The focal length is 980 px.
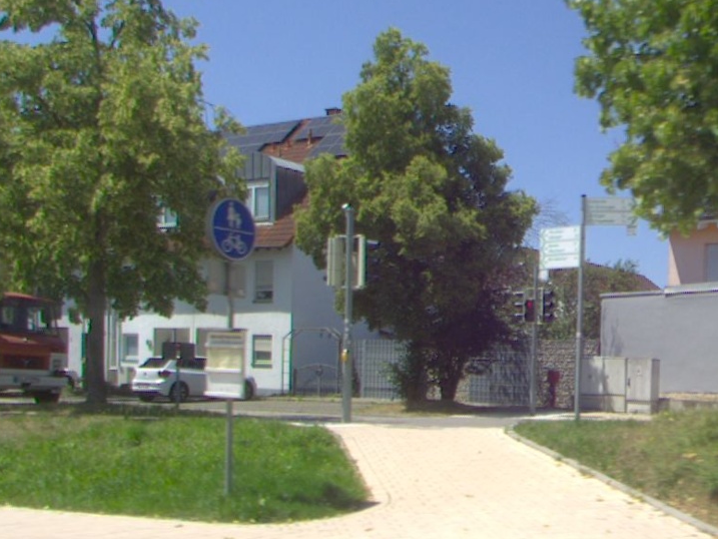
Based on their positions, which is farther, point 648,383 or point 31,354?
point 648,383

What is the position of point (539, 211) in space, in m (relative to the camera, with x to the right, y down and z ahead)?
(4.96, -1.59, 27.44)

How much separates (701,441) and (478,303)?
728 inches

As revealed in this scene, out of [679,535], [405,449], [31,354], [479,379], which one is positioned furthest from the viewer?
[479,379]

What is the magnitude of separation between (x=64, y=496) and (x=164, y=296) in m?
27.0

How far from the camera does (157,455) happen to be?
13.8 meters

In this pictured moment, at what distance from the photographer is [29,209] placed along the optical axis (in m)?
19.2

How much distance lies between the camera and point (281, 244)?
128ft

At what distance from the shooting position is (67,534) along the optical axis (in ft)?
30.2

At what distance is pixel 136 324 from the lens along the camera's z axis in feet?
149

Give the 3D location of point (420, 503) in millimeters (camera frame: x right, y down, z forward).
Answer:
(612, 2325, 10226)

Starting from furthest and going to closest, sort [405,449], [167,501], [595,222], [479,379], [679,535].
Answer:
[479,379]
[595,222]
[405,449]
[167,501]
[679,535]

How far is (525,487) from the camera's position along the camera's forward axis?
10677 mm

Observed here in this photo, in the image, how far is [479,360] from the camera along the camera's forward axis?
94.5 ft

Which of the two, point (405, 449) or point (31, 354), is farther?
point (31, 354)

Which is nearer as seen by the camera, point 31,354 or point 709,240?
point 31,354

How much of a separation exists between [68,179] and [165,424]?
165 inches

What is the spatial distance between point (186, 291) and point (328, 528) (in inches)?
1145

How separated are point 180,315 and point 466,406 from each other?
1906 centimetres

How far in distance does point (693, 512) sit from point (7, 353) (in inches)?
651

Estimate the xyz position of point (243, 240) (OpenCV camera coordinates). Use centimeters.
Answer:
(-113, -26, 1090)

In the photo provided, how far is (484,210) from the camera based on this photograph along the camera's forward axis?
27039 millimetres

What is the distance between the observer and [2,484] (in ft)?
43.0
